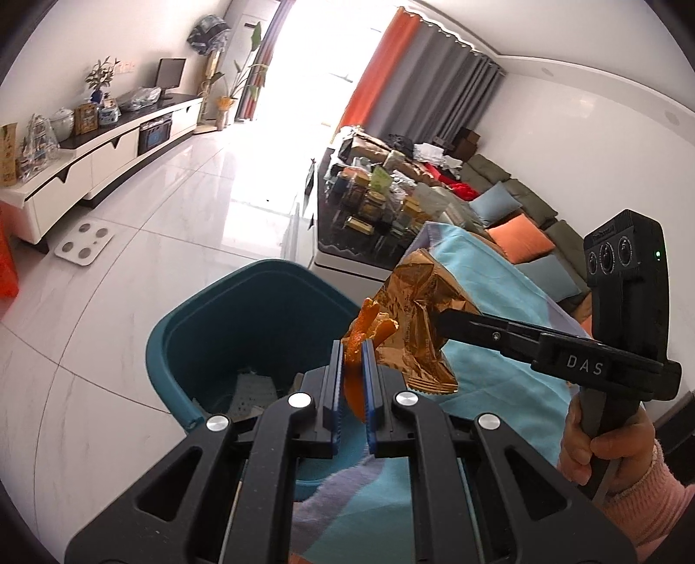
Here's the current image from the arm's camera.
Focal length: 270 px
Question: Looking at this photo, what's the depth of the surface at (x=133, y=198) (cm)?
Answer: 112.4

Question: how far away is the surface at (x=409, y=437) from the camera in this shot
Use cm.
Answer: 6.6

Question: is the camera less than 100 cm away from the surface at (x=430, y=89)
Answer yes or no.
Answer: no

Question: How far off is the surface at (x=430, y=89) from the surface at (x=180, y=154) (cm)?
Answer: 314.0

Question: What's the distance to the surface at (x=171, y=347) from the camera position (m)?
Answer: 0.197

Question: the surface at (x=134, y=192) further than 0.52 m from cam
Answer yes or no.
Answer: yes

